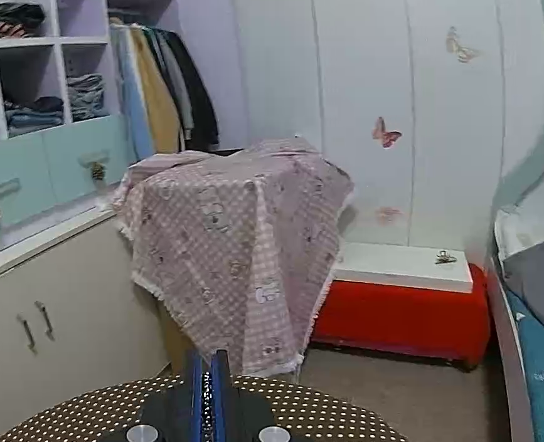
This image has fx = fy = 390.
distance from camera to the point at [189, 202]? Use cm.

110.5 cm or so.

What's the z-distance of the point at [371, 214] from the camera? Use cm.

167.2 cm or so.

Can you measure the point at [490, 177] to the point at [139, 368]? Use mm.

About 1572 mm.

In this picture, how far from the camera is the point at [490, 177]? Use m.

1.434 m from the camera.

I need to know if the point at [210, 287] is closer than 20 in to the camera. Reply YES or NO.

NO.

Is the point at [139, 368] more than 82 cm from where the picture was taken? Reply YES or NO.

YES.

